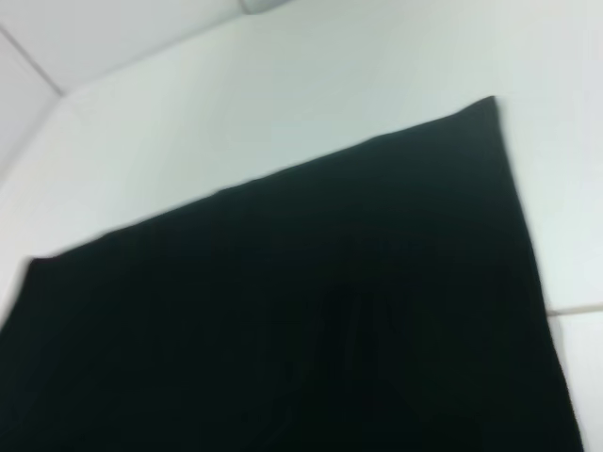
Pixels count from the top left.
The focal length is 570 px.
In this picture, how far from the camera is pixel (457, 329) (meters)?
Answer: 0.339 m from the camera.
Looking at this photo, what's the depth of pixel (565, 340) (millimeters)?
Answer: I'd estimate 307 mm.
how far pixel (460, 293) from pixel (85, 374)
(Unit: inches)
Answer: About 12.2 in apart.
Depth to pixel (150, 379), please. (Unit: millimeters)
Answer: It's about 431 mm away.
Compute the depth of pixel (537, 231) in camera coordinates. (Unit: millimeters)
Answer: Approximately 362 mm.
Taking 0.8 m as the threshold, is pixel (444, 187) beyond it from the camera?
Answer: No
